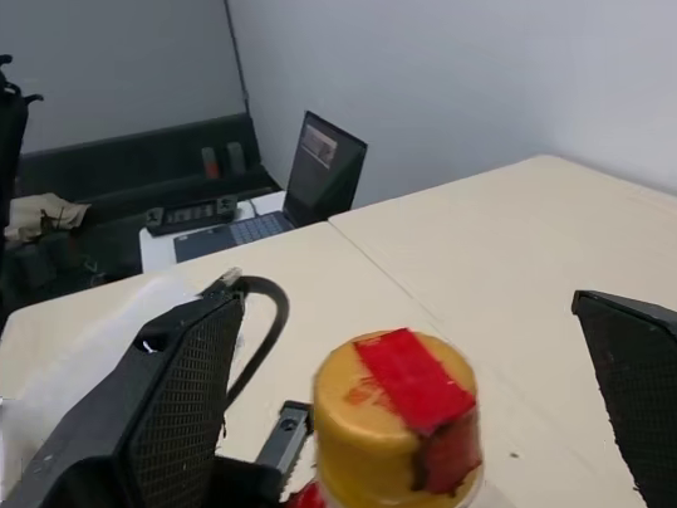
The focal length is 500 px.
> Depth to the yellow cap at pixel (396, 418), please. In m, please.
0.076 m.
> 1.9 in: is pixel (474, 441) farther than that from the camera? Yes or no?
Yes.
